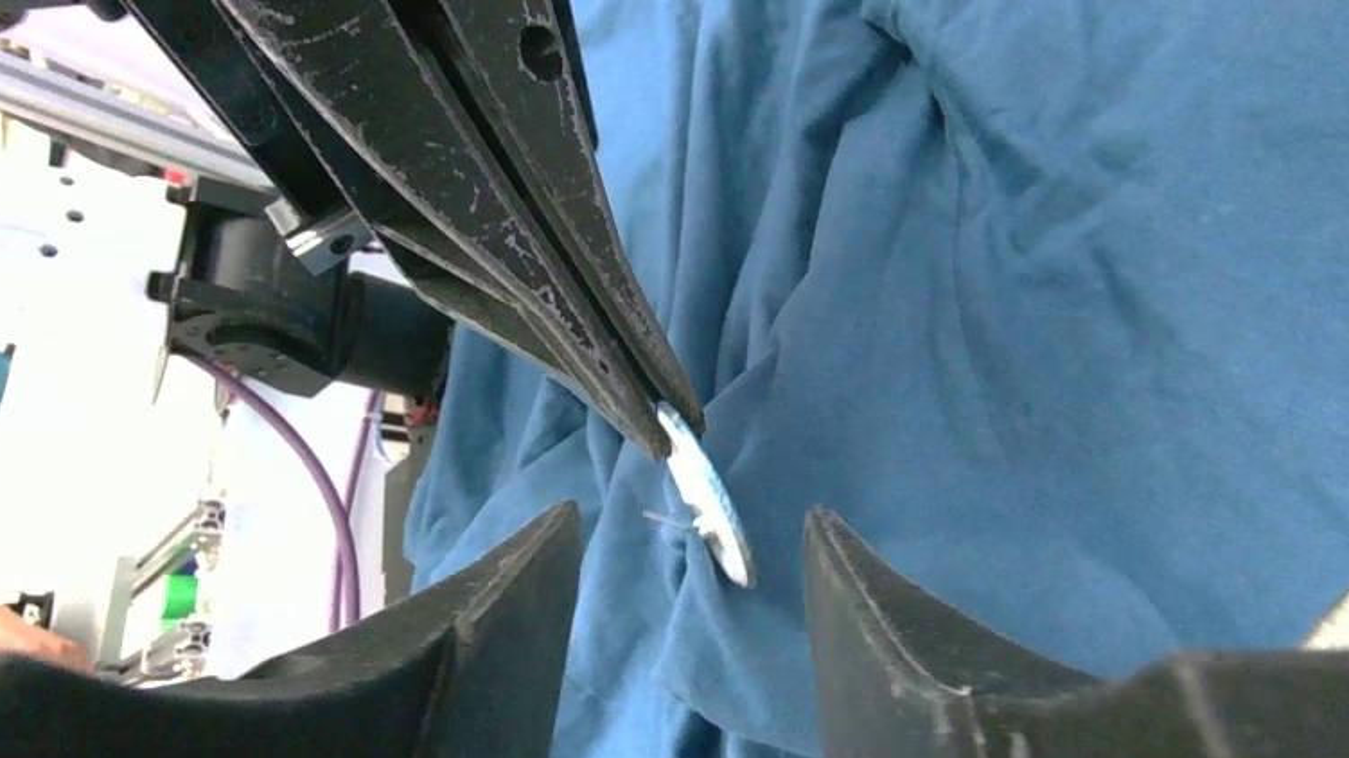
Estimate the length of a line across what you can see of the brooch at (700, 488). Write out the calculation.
True size ≈ 4.2 cm
Edge pixels: (662, 402), (744, 586)
Apparent size = √((744 − 662)² + (586 − 402)²) = 201 px
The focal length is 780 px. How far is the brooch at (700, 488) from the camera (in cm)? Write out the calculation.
Depth = focal length × true size ÷ apparent size = 780 × 4.2 ÷ 201 = 16.3 cm
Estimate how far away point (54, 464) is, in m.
1.649
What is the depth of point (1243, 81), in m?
0.190
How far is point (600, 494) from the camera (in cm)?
32.2
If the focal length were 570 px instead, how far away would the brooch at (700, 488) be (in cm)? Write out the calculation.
Depth = focal length × true size ÷ apparent size = 570 × 4.2 ÷ 201 = 11.9 cm
